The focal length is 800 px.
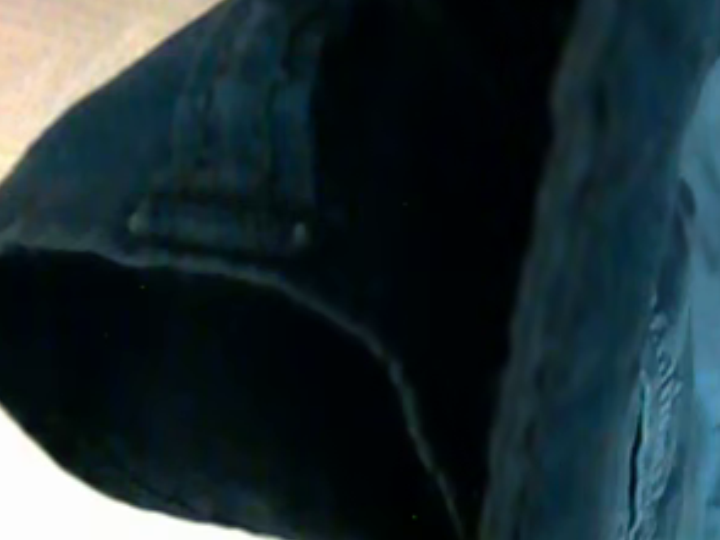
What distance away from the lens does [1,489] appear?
0.928 feet

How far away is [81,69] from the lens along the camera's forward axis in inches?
9.47

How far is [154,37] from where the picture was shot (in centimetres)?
23.7

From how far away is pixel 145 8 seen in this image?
23.5 cm

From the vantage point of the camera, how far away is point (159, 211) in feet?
0.263

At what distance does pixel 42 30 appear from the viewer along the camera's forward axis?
0.237m

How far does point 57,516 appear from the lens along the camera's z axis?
286 millimetres

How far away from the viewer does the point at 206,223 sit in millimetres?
79

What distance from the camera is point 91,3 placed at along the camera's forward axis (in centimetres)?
23.5
